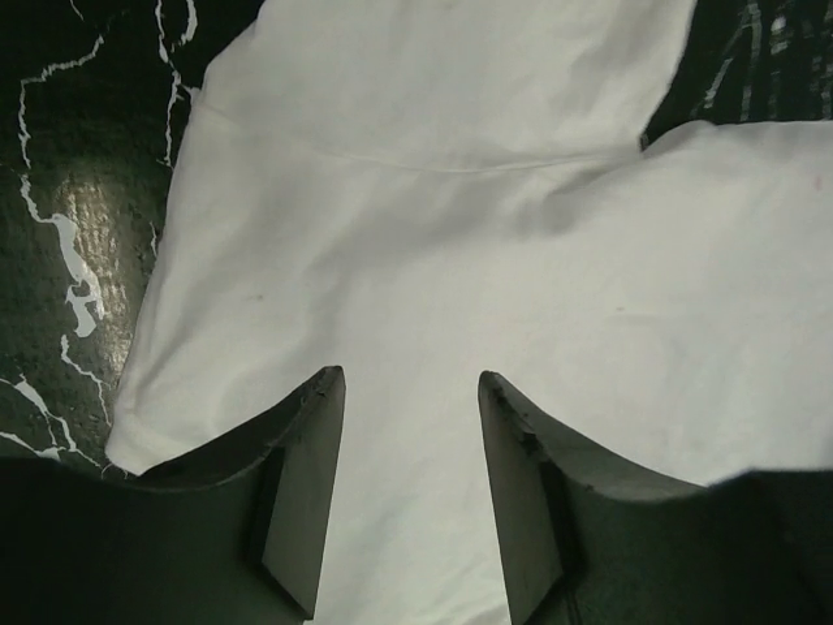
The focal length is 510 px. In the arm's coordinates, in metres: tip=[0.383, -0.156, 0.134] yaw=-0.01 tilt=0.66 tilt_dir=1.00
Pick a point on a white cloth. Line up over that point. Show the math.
White cloth: at (418, 202)
Spot straight below the gripper: (327, 289)
Gap right in the picture ≈ 0.046 m
Gap up in the picture ≈ 0.040 m
Picture right, in the arm's axes = (cos(yaw), sin(yaw)) = (cos(-0.01), sin(-0.01)) = (1.000, -0.010)
Picture up, in the arm's axes = (-sin(yaw), cos(yaw)) = (0.010, 1.000)
Move = gap right · picture right + gap up · picture up = 0.046 · (1.000, -0.010) + 0.040 · (0.010, 1.000) = (0.046, 0.040) m
Goal = tip + move = (0.383, -0.156) + (0.046, 0.040) = (0.429, -0.116) m
Distance to move = √(0.046² + 0.040²) = 0.061 m
Already lined up (within 0.02 m)? 0.061 ≥ 0.02, so no
